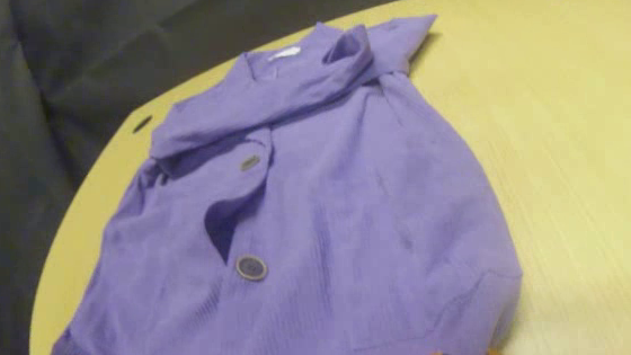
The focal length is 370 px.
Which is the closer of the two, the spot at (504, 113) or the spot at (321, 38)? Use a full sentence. For the spot at (504, 113) versus the spot at (321, 38), closer to the camera is the spot at (504, 113).
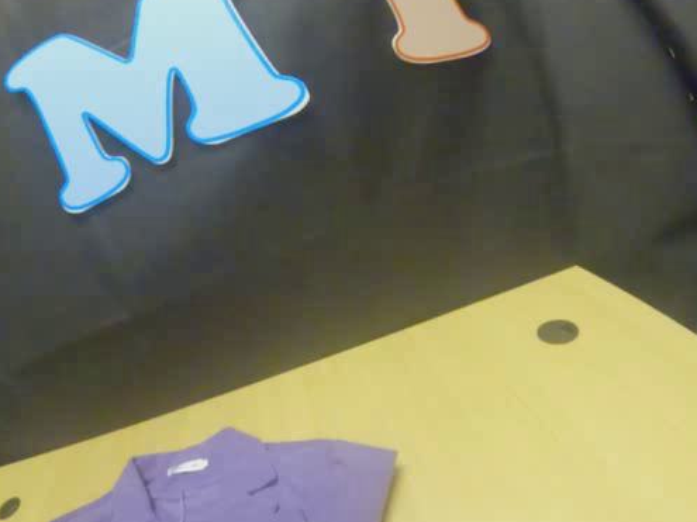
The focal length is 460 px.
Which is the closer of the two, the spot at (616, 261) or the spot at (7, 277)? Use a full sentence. For the spot at (616, 261) versus the spot at (7, 277), closer to the camera is the spot at (7, 277).
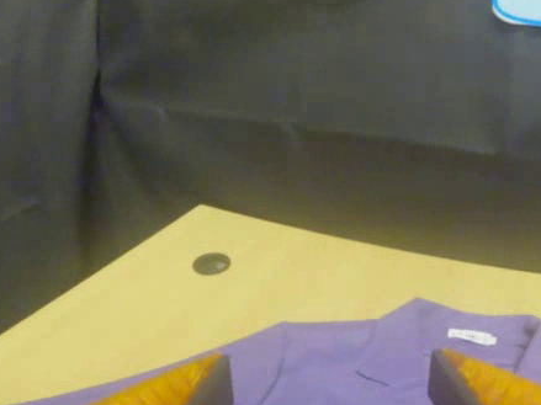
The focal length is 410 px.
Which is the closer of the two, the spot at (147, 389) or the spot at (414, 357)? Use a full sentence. For the spot at (147, 389) versus the spot at (414, 357), closer to the camera is the spot at (147, 389).
